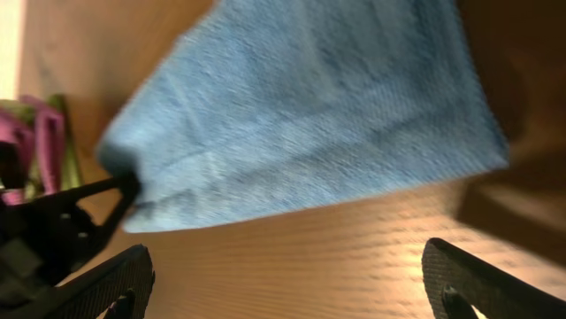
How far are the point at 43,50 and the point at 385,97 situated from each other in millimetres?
540

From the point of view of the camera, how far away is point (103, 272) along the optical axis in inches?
2.85

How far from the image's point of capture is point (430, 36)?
95mm

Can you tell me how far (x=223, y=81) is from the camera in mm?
151

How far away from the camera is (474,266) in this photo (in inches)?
2.82

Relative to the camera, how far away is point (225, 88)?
0.15m

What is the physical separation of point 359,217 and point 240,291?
0.406 feet

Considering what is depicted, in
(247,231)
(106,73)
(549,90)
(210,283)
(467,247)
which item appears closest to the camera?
(549,90)

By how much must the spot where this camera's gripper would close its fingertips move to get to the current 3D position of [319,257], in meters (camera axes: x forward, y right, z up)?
(0.058, 0.021, -0.018)

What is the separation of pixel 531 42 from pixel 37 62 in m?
0.64

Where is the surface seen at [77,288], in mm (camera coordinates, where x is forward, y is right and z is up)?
(65, -46, -30)

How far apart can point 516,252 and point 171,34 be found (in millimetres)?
223

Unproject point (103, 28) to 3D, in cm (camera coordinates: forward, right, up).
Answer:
(27.5, -17.1, 12.5)

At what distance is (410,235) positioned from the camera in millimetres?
117

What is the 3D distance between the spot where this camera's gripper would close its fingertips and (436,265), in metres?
0.05

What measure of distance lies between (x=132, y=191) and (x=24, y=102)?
0.31m

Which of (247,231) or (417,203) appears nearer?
(417,203)

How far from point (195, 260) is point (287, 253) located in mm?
116

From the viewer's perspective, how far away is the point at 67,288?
6.4 centimetres

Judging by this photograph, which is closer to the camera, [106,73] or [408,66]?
[408,66]

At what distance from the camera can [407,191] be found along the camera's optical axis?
0.12 m

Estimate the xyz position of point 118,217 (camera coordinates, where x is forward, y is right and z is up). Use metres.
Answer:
(0.256, -0.146, -0.053)

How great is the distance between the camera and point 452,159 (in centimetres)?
9.8

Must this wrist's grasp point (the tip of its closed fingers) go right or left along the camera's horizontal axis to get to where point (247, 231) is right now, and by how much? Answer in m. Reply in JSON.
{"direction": "left", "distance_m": 0.022}

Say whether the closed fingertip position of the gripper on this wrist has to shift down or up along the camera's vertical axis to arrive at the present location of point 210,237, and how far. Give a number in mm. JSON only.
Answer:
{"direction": "down", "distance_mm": 26}

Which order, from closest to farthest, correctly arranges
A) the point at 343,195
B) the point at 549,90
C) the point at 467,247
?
the point at 549,90
the point at 467,247
the point at 343,195
